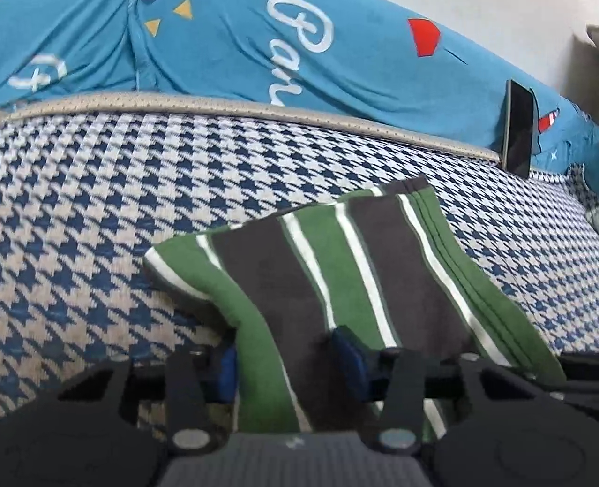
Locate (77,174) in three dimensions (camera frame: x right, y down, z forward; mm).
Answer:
(-167, -53, 219)

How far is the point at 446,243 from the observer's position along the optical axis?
19.2cm

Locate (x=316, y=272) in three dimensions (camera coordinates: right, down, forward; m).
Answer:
(0.008, 0.014, 0.163)

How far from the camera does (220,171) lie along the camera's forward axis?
26.7 centimetres

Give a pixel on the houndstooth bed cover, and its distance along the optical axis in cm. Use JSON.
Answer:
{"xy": [52, 222], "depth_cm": 18.4}

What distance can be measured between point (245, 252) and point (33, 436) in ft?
0.40

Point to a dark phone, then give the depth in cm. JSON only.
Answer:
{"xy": [518, 133], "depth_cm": 48.4}

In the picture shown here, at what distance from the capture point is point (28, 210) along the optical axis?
183 millimetres

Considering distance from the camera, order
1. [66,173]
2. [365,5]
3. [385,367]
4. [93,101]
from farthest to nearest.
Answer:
[365,5]
[93,101]
[66,173]
[385,367]

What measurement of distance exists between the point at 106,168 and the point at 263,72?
0.689 feet

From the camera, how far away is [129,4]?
26.1 centimetres

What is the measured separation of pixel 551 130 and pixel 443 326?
0.66 meters

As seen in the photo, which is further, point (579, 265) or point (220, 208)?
point (579, 265)

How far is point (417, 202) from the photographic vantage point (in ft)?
0.67

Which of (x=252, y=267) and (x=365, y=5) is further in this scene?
(x=365, y=5)

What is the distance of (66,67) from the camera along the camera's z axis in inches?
10.56

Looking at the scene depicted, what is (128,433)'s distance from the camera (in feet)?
0.17

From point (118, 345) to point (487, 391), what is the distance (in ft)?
0.53

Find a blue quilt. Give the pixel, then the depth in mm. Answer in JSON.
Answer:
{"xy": [239, 33], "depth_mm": 321}

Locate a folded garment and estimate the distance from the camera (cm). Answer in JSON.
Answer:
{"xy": [352, 268], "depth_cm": 17.1}

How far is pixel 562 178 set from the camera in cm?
60.8
